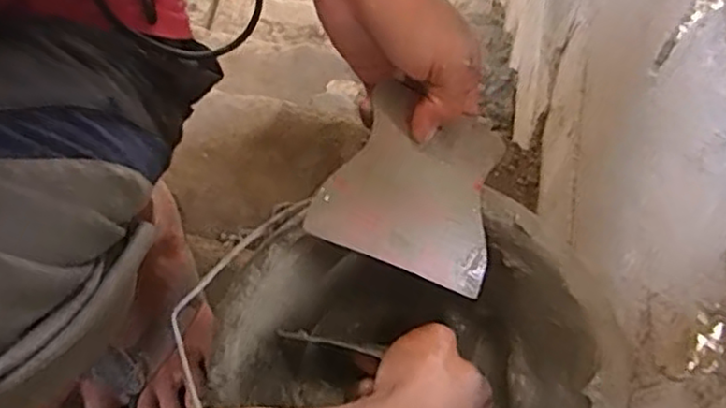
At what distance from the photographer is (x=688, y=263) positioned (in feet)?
1.354

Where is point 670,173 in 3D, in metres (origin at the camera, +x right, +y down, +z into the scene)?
(0.209, -0.021, 0.465)

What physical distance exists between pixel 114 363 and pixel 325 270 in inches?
7.16

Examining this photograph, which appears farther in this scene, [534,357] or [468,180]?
[534,357]

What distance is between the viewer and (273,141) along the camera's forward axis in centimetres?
93.2

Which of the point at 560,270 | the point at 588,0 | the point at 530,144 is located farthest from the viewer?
the point at 530,144

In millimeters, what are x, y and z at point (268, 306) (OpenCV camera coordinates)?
(-63, 69, 462)

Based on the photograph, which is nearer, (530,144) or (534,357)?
(534,357)

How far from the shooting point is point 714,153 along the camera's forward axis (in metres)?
0.392

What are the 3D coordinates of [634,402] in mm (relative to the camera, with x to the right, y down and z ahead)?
(162, 118, 408)

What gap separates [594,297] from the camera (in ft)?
1.427

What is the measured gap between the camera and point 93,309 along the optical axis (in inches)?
11.29

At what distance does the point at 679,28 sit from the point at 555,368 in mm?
253

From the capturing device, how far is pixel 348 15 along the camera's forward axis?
1.303 ft

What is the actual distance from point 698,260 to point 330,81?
2.969ft

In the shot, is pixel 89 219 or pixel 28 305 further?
pixel 89 219

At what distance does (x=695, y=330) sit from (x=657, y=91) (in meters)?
0.200

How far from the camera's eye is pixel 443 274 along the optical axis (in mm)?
435

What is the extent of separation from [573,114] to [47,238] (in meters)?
0.614

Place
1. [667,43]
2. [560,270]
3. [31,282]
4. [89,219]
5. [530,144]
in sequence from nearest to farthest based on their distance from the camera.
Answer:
[31,282], [89,219], [560,270], [667,43], [530,144]

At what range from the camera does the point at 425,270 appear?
431 millimetres

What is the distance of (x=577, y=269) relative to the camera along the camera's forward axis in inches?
17.31

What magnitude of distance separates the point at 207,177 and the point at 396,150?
534 millimetres
